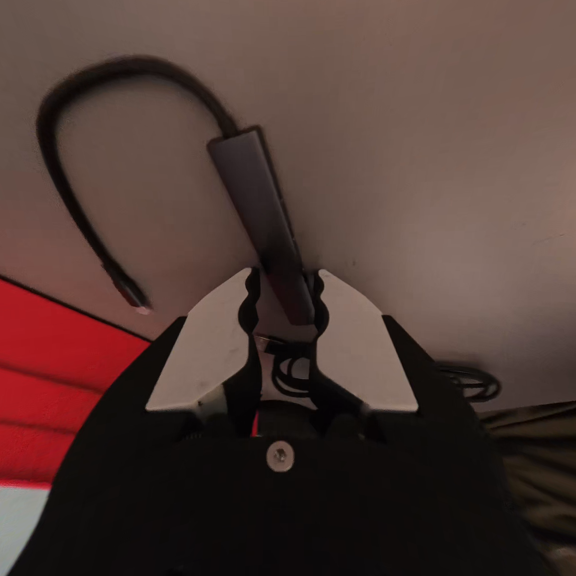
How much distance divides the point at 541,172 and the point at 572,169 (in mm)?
11

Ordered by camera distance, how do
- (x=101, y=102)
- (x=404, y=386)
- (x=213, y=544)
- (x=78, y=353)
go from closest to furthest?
(x=213, y=544) → (x=404, y=386) → (x=101, y=102) → (x=78, y=353)

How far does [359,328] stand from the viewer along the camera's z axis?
3.43 inches

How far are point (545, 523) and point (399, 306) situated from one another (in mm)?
385

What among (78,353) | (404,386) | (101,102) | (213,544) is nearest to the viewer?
(213,544)

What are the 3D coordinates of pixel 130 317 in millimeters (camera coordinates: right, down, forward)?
(-126, 24, 193)

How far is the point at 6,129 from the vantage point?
9.7cm

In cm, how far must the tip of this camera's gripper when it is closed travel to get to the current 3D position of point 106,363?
15.4

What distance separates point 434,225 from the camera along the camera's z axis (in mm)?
119

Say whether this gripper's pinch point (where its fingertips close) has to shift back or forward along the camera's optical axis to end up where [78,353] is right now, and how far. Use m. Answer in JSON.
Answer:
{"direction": "forward", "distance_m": 0.026}

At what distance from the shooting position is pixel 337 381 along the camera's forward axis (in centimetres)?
6.9

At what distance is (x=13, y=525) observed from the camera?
63.81 inches

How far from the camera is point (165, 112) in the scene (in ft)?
0.295

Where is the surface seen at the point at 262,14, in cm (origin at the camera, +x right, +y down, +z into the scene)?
(-0.7, -8.0, 7.1)

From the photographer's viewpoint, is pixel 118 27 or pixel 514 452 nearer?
pixel 118 27

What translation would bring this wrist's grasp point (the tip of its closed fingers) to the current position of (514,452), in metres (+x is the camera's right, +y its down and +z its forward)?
(0.312, 0.236, 0.188)

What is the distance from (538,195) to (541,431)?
0.396 m

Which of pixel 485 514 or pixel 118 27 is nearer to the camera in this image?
pixel 485 514

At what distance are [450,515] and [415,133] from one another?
11.1 centimetres

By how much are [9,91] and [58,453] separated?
176 millimetres

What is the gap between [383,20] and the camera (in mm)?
70

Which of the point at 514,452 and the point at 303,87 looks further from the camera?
the point at 514,452

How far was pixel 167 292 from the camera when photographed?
6.63 inches

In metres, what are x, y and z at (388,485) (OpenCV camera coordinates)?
(0.019, 0.037, 0.046)

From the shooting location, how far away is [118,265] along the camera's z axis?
0.151 m

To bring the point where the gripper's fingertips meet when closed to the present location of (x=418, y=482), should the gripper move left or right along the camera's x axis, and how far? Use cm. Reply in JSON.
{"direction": "right", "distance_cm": 2.5}

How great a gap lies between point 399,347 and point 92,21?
0.458 feet
